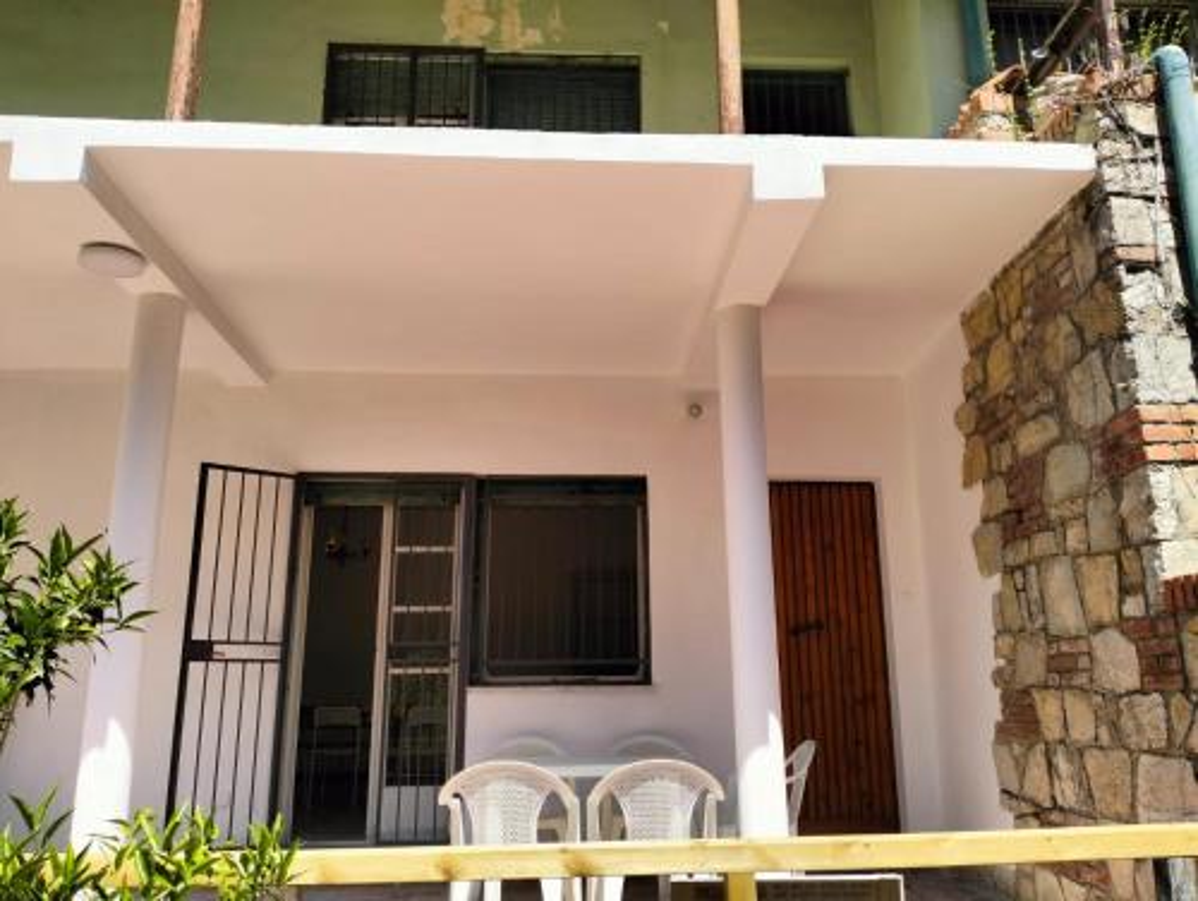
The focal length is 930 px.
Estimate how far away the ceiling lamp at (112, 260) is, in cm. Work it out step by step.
Edge pixels: (78, 252), (146, 267)
True span ≈ 33.3 cm
Span in the image = √((146 − 78)² + (267 − 252)²) = 70 px
Depth = focal length × true span ÷ span in the image = 930 × 33.3 ÷ 70 = 442.4 cm
